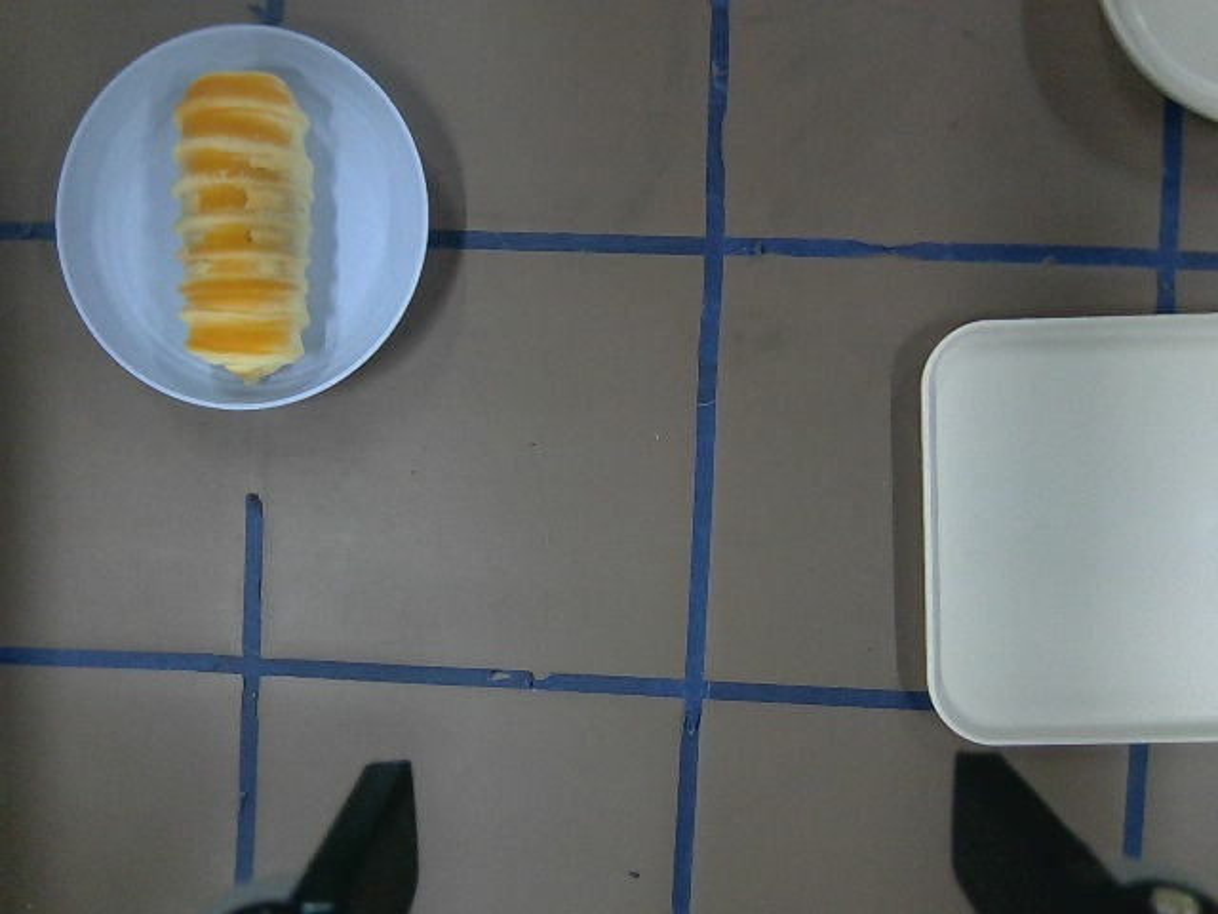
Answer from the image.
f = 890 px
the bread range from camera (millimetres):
439
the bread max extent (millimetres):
153
